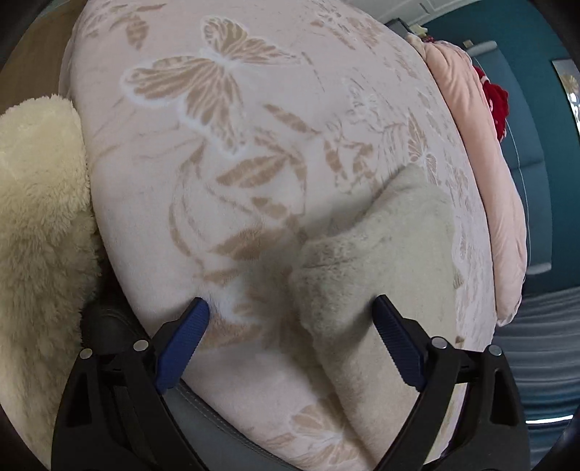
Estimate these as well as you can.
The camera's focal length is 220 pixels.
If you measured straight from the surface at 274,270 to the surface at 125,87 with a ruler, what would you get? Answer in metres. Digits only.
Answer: 0.142
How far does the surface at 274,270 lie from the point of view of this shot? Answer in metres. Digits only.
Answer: 0.123
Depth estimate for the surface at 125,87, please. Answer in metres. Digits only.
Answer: 0.080
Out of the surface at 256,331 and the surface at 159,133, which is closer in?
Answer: surface at 159,133
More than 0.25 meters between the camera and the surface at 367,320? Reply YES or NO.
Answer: NO.
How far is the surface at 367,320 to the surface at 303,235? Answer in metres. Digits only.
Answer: 0.065
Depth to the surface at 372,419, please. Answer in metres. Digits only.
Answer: 0.127
